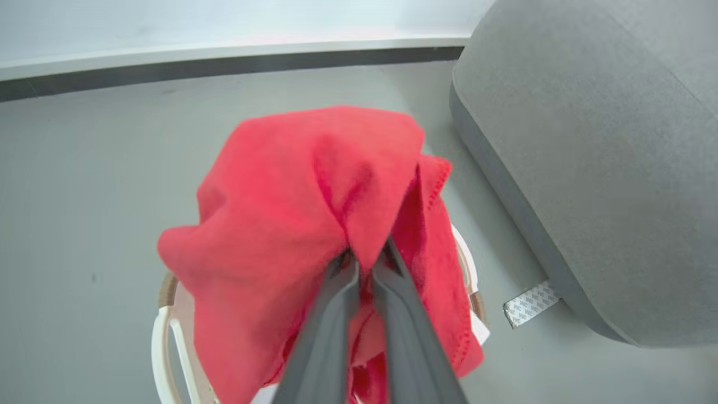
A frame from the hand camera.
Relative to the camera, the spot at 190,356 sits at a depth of 226 mm.
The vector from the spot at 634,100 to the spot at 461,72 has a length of 273 mm.
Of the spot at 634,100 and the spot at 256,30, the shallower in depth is the spot at 634,100.
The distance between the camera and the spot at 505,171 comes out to 466 mm.
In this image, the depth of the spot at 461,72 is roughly 496 mm.
